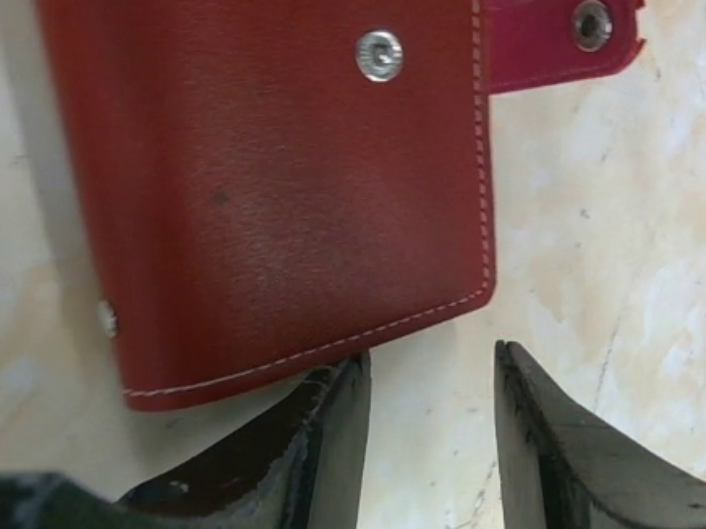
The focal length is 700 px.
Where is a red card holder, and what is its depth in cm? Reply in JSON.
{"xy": [264, 8], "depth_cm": 11.0}
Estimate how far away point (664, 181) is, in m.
0.212
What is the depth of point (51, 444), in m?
0.119
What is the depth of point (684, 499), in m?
0.070
